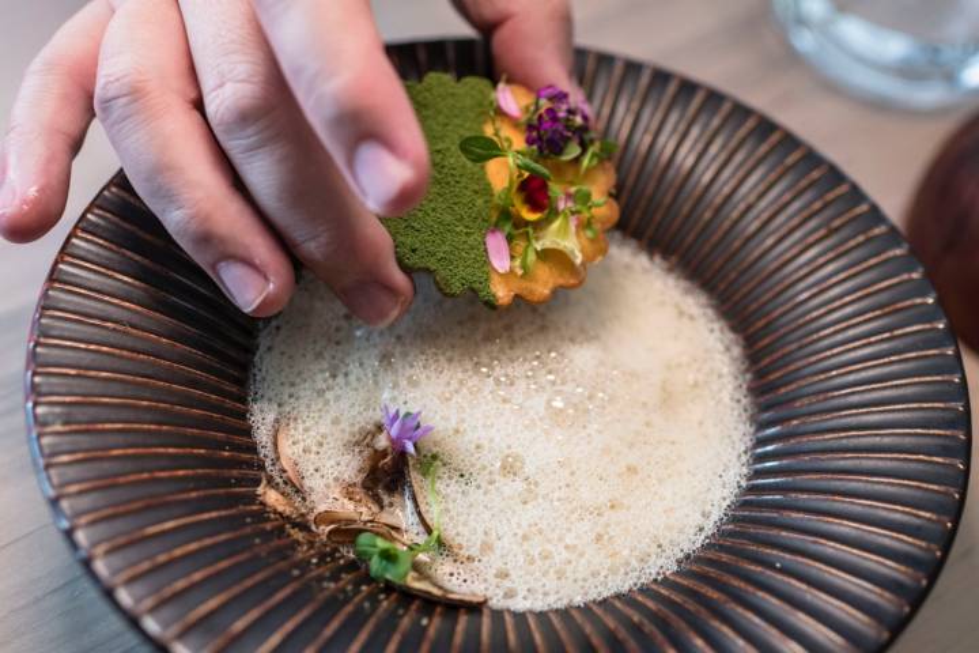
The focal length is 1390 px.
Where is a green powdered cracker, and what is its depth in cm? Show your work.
Position in the image: (450, 189)
Endpoints: (450, 78), (450, 295)
Span in the image = 295 - 78 = 217 px
Physical span ≈ 5.4 cm
Depth = focal length × physical span / span in the image = 1390 × 5.4 / 217 = 34.6 cm
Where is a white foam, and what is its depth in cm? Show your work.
Position in the image: (533, 422)
Endpoints: (256, 385), (745, 455)
Span in the image = √((745 - 256)² + (455 - 385)²) = 494 px
Physical span ≈ 12.6 cm
Depth = focal length × physical span / span in the image = 1390 × 12.6 / 494 = 35.5 cm
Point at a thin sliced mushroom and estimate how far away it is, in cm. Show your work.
Position in the image: (358, 525)
Endpoints: (313, 523), (403, 528)
Span in the image = √((403 - 313)² + (528 - 523)²) = 90 px
Physical span ≈ 2.1 cm
Depth = focal length × physical span / span in the image = 1390 × 2.1 / 90 = 32.4 cm
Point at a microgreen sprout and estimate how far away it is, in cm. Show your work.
Position in the image: (393, 553)
Endpoints: (375, 580), (439, 461)
Span in the image = √((439 - 375)² + (580 - 461)²) = 135 px
Physical span ≈ 3.0 cm
Depth = focal length × physical span / span in the image = 1390 × 3.0 / 135 = 30.9 cm
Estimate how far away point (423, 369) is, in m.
0.357
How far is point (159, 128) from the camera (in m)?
0.313
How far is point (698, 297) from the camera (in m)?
0.388
